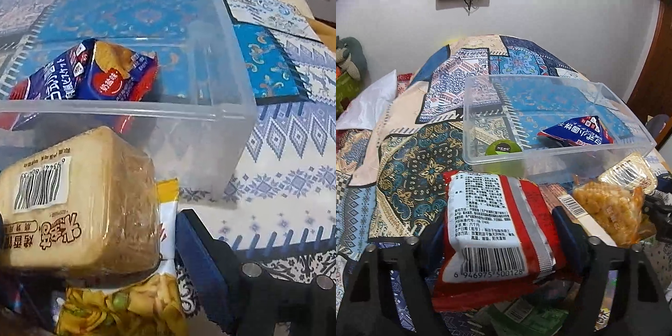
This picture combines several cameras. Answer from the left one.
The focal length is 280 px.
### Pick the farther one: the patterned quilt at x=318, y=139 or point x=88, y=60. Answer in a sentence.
Of the patterned quilt at x=318, y=139 and point x=88, y=60, the one sitting further away is the patterned quilt at x=318, y=139.

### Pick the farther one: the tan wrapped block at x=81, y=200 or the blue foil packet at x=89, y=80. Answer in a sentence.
Of the tan wrapped block at x=81, y=200 and the blue foil packet at x=89, y=80, the one sitting further away is the blue foil packet.

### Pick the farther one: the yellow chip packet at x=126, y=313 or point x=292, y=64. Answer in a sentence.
Of the yellow chip packet at x=126, y=313 and point x=292, y=64, the one sitting further away is point x=292, y=64.

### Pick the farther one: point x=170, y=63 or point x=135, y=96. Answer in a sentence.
Of point x=170, y=63 and point x=135, y=96, the one sitting further away is point x=170, y=63.

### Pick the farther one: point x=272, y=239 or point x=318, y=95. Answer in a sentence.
Of point x=272, y=239 and point x=318, y=95, the one sitting further away is point x=318, y=95.

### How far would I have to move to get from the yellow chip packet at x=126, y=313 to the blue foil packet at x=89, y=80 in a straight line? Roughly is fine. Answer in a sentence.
The Euclidean distance from the yellow chip packet at x=126, y=313 to the blue foil packet at x=89, y=80 measures 119 millimeters.

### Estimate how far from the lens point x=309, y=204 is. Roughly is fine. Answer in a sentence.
From the viewpoint of this photo, point x=309, y=204 is 153 millimeters away.

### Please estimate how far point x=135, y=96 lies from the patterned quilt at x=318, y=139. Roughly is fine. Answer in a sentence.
The segment joining point x=135, y=96 and the patterned quilt at x=318, y=139 has a length of 133 millimeters.

